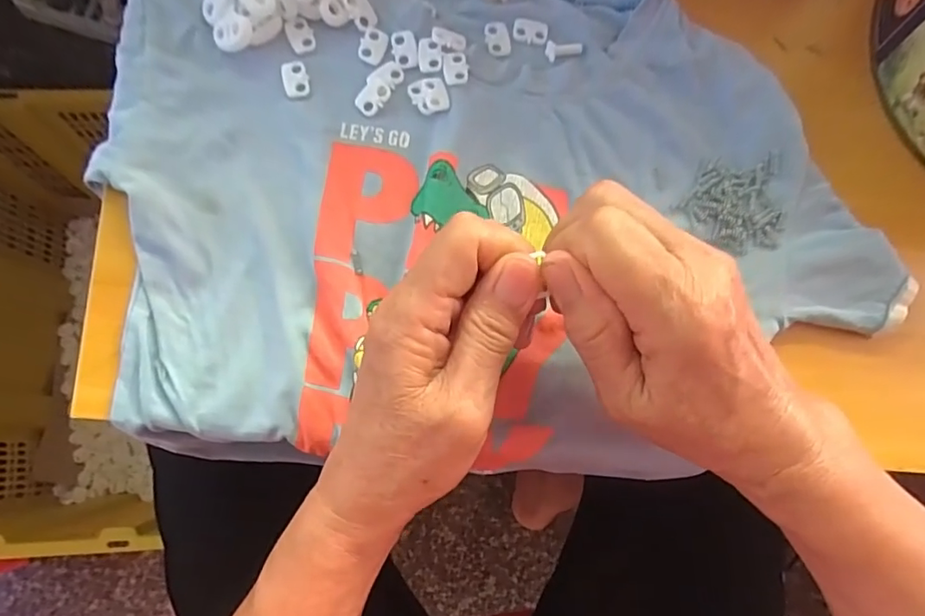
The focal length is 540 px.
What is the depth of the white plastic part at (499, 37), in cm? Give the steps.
Edge pixels: (497, 21), (497, 57)
Physical span ≈ 1.9 cm
Span in the image = 57 − 21 = 36 px
Depth = focal length × physical span / span in the image = 540 × 1.9 / 36 = 28.5 cm
